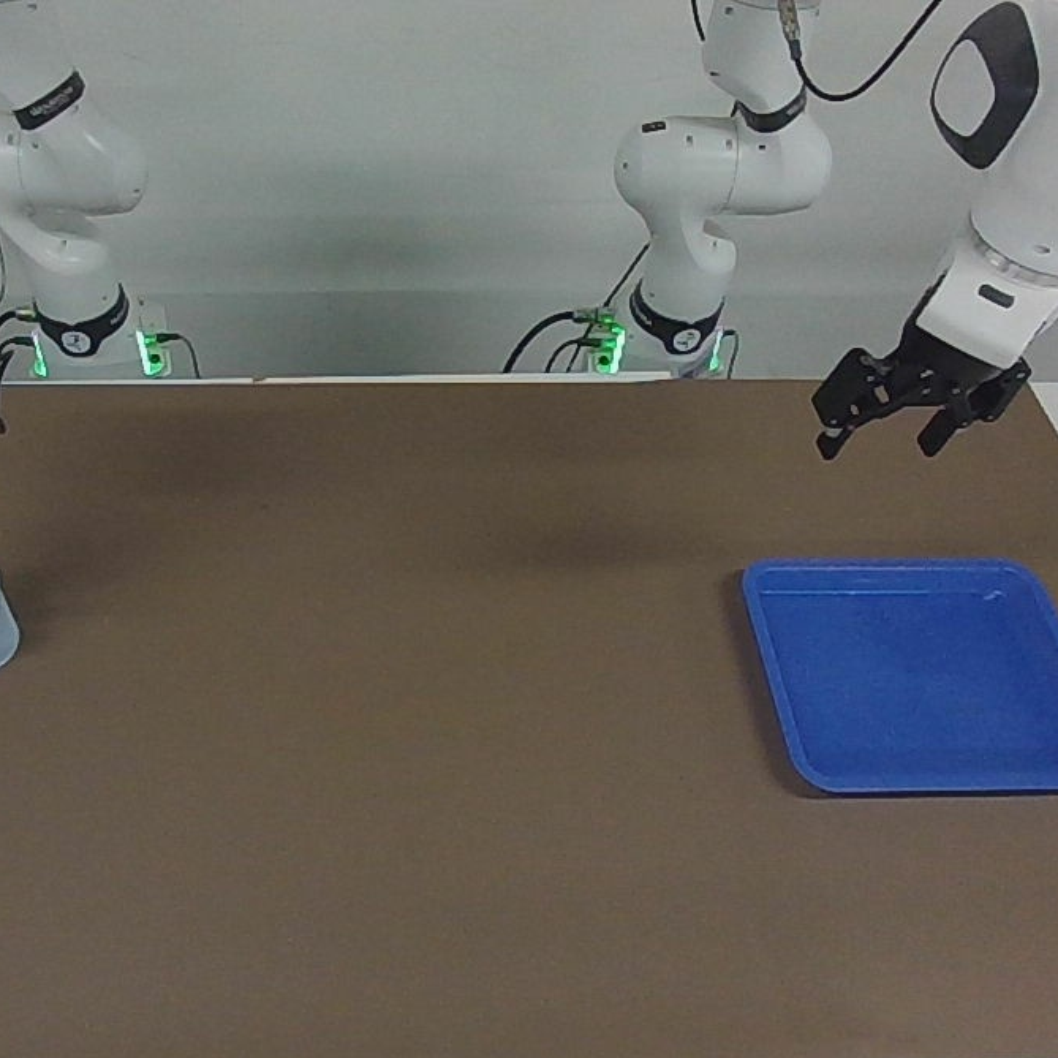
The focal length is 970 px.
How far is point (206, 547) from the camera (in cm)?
109.0
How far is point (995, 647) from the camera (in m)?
1.03
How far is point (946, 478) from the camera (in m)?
1.17
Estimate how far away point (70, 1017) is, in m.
0.81
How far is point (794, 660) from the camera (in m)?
1.01
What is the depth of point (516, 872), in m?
0.89
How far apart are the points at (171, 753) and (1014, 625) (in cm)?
90.0
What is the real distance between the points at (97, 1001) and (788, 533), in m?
0.86
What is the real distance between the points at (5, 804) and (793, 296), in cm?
174.3
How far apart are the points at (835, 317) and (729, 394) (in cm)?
95.6
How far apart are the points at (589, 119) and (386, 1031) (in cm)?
144.4
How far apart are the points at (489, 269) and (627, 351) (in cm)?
58.5
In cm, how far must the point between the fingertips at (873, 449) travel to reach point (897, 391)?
9.1
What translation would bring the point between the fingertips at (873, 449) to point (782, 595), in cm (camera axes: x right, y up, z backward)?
2.2, -12.8, -24.4
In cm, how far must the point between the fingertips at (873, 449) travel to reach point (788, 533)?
31.6
